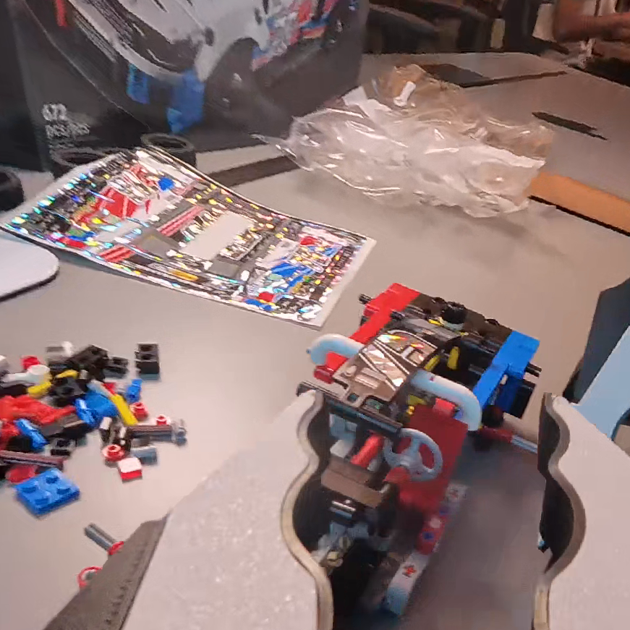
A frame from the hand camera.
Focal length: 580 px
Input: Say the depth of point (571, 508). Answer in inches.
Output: Its depth is about 3.4 inches.
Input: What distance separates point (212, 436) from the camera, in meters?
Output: That's 0.284 meters.
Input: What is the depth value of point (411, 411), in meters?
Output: Point (411, 411) sits about 0.242 meters away.
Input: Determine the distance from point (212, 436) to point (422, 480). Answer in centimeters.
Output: It comes to 11.3 centimeters.
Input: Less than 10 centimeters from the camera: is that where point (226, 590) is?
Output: yes
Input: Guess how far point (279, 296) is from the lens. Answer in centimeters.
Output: It's about 41.2 centimeters away.
